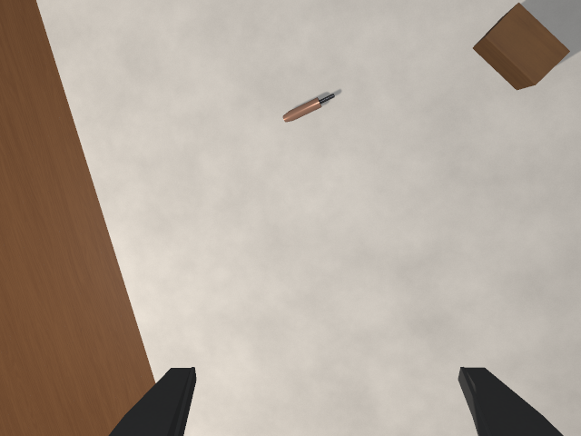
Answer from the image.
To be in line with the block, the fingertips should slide 15.1 centimetres to the right.
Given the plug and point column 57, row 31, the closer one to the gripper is the plug.
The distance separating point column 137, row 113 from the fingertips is 36.8 centimetres.
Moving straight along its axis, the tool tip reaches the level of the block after 24.8 centimetres.
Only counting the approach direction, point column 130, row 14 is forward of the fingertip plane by 35.9 centimetres.
